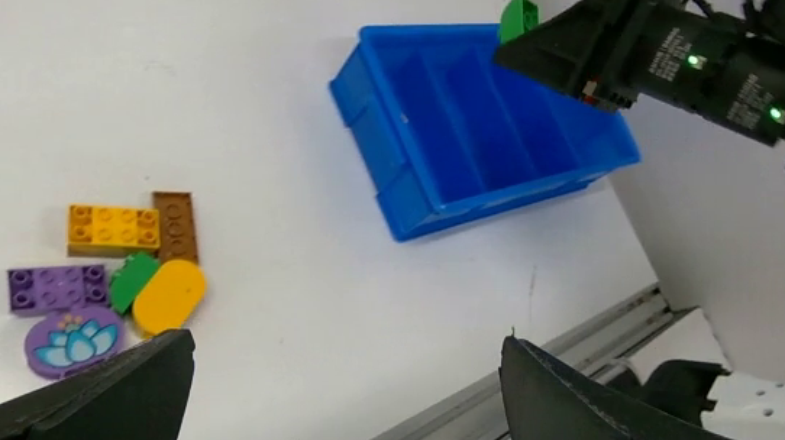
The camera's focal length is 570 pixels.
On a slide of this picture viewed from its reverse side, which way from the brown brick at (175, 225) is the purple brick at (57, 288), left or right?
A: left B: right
B
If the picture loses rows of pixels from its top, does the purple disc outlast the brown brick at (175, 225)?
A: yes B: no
A
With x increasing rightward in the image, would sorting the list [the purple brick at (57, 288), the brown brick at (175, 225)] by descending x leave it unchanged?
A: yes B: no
B
